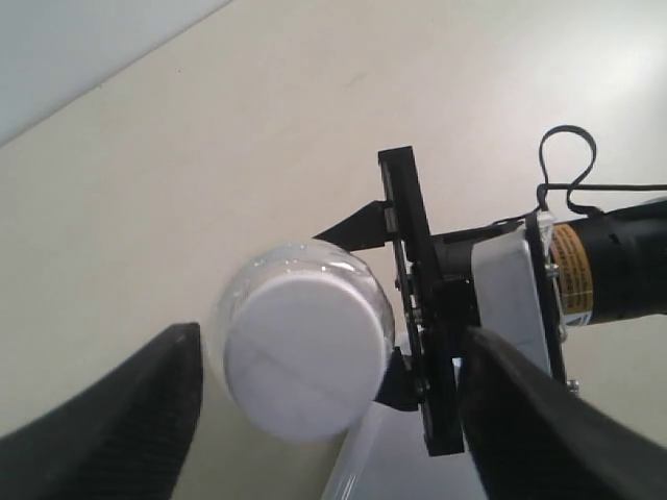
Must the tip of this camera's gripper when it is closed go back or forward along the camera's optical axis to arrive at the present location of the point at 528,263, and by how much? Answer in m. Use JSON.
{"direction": "forward", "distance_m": 0.070}

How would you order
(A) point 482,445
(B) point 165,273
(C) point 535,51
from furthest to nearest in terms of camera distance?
(C) point 535,51 > (B) point 165,273 > (A) point 482,445

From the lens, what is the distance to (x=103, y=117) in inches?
16.05

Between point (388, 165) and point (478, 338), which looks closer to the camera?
point (478, 338)

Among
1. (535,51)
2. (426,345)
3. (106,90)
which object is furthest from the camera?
(535,51)

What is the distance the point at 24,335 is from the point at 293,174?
213 millimetres

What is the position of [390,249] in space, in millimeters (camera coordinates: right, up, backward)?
(45, -17, -390)

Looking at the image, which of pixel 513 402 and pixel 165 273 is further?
pixel 165 273

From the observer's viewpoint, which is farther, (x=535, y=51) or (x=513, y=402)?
(x=535, y=51)

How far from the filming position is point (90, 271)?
34.9 cm

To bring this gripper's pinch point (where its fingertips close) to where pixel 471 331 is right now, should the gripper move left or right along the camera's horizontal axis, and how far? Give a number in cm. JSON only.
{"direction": "right", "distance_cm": 3.0}

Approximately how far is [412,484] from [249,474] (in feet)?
0.325

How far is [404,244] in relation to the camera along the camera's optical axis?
279mm

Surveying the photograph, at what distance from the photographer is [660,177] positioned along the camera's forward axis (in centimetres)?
46.9

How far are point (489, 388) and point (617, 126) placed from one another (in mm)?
474

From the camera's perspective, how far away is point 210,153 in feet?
1.335

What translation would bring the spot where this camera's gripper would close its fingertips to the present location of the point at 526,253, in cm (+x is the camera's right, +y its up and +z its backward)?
(7.1, 2.2, -7.1)

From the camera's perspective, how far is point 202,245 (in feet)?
1.213

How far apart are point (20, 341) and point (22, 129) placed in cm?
16.3

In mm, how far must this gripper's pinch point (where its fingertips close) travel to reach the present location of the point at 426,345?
154

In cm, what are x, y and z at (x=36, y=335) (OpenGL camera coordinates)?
(-18.5, -6.8, -32.5)

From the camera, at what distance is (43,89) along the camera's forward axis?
0.379 m

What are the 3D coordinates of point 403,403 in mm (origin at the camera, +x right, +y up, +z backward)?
(37, -90, -263)

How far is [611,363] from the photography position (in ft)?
1.234

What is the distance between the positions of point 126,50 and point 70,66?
0.161 ft

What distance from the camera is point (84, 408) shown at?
0.262ft

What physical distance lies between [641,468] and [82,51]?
42.1 centimetres
